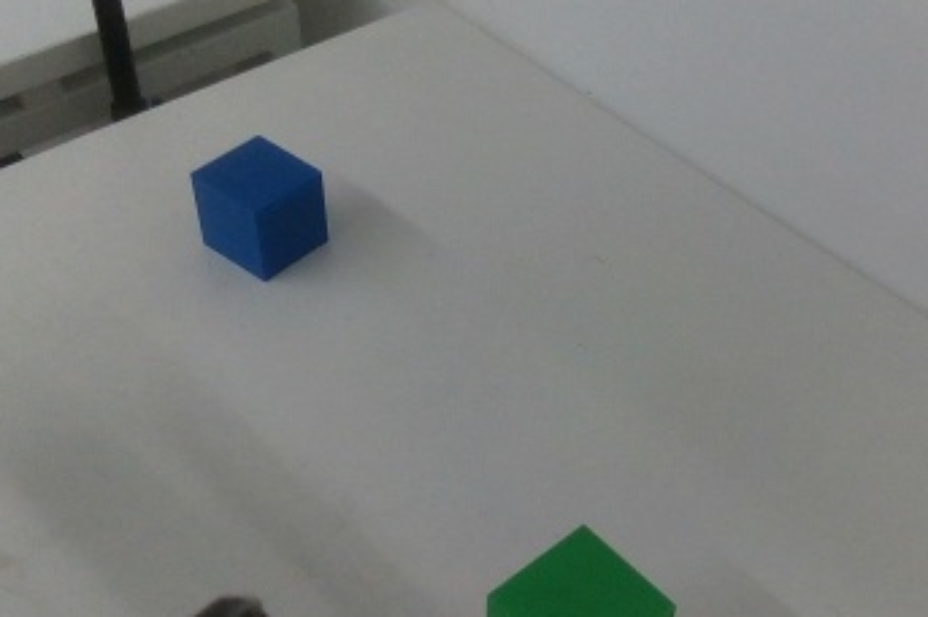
Query: Which direction, right or left, would a robot push the blue cube at (255, 188) to get it to the green cube at (580, 615)?
(a) left
(b) right
Result: b
Query: Is the blue cube at (255, 188) narrower than 200 millimeters or not?
(a) No
(b) Yes
Result: b
Query: If the blue cube at (255, 188) stays put, does the green cube at (580, 615) need a nudge closer to the camera or farther from the camera to meet it?
(a) farther
(b) closer
Result: a
Query: In the picture, does the path from the blue cube at (255, 188) to the green cube at (580, 615) go down or up?
(a) down
(b) up
Result: a
